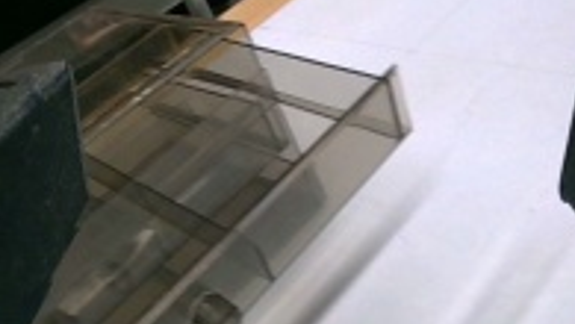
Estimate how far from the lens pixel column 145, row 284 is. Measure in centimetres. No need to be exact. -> Its depth is about 25cm.
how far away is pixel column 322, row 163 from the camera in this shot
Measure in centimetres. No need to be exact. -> It's 20cm away.
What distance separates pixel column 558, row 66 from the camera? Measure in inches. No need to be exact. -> Roughly 13in from the viewpoint.
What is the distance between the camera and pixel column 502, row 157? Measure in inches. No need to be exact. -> 12in or so.
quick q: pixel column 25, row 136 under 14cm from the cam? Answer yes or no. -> yes
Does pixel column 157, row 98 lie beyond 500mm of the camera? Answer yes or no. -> no
